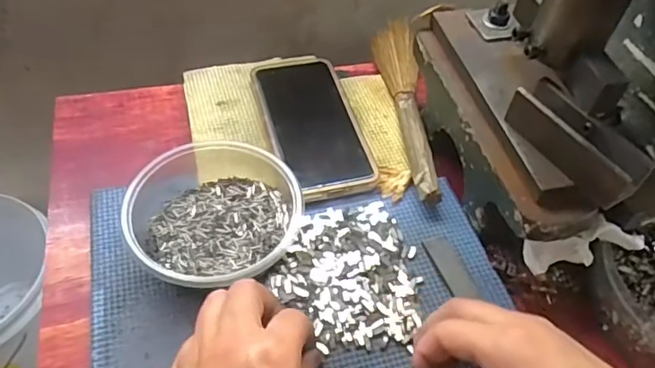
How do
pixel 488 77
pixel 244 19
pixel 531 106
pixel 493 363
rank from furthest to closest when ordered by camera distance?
pixel 244 19, pixel 488 77, pixel 531 106, pixel 493 363

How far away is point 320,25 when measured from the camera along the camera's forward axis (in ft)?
2.20

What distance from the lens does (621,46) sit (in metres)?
0.42

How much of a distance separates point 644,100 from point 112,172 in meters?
0.41

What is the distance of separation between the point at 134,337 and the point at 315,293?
4.66 inches

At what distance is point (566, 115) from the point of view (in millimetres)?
351

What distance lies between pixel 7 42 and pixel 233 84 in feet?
1.18

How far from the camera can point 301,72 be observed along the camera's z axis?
502 millimetres

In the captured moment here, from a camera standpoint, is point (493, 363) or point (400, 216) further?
point (400, 216)

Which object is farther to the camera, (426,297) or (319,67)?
(319,67)

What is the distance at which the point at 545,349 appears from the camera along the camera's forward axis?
0.25 meters

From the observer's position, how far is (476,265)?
0.39 meters

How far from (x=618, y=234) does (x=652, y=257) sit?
0.152ft

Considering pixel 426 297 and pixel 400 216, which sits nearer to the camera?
pixel 426 297

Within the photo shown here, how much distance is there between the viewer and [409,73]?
0.51 metres

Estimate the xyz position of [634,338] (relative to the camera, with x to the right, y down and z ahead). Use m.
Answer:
(0.198, 0.100, 0.347)

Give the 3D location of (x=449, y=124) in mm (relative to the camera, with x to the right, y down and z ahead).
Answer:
(95, -47, 422)

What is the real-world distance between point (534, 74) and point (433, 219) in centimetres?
13.2

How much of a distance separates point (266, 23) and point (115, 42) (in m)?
0.19

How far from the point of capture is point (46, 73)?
0.70 meters

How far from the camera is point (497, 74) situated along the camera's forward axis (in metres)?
0.41

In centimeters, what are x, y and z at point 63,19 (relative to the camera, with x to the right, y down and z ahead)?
(-32.1, -20.0, 65.4)

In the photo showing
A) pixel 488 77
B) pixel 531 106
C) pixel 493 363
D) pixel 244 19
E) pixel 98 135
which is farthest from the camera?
pixel 244 19
